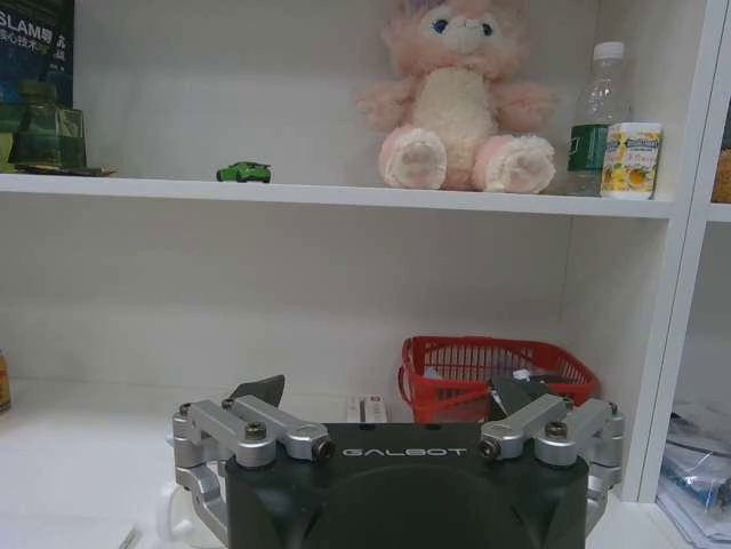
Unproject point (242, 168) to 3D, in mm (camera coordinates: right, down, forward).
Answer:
(-142, -127, 509)

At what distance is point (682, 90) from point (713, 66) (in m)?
0.029

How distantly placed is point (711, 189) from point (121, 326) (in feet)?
2.749

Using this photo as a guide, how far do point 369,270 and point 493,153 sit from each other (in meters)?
0.294

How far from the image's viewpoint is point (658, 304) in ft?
1.564

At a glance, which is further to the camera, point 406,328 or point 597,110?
point 406,328

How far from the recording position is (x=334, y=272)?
2.376 feet

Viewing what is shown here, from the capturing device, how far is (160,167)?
701mm

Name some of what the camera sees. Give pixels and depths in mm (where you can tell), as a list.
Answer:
- red basket (498, 371)
- tiny green toy car (243, 174): 505 mm

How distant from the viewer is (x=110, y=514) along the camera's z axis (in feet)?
1.560

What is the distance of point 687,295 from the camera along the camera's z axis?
1.554 feet

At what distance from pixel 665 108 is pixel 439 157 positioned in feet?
0.810

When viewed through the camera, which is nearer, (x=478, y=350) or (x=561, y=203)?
(x=561, y=203)

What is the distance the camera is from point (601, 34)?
2.043ft

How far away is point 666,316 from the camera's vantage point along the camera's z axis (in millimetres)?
479

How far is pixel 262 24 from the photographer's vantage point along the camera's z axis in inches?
25.77

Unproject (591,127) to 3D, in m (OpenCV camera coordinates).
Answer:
(0.266, -0.183, 0.532)

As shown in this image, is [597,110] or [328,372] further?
[328,372]
